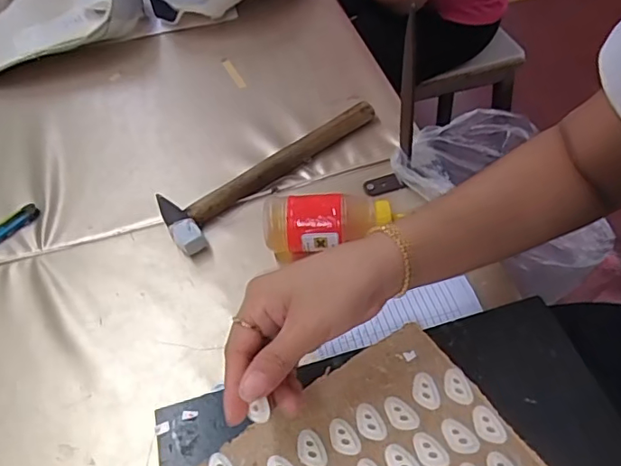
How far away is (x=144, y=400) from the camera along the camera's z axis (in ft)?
1.341

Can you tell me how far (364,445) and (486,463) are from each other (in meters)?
0.078

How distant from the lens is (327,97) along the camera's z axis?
24.11 inches

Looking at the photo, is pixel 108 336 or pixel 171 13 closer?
pixel 108 336

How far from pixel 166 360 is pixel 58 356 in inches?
3.71

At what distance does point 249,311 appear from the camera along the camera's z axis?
325 mm

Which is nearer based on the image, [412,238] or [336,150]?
[412,238]

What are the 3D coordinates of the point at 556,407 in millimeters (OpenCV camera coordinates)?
(167, 118, 356)

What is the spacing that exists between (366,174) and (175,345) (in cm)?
24.8

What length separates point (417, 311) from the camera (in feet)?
1.418

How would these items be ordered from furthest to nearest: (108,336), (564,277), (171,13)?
(171,13)
(564,277)
(108,336)

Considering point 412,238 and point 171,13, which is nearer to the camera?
point 412,238

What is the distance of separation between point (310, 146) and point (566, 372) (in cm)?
31.5

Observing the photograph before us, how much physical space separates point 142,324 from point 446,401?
0.845ft

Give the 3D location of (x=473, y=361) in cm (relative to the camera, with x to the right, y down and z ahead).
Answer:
(11.8, 9.3, 38.2)

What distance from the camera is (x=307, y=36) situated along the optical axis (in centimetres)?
70.2

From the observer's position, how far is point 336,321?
12.48 inches

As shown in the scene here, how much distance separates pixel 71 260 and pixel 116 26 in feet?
1.170

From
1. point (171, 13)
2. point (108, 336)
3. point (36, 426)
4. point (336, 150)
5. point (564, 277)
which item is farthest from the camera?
point (171, 13)

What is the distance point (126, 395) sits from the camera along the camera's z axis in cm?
41.3

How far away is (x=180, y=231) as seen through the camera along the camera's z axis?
48.5 centimetres

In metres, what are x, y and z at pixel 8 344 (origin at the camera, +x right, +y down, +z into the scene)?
(-0.259, 0.096, 0.451)

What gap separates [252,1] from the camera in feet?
2.491
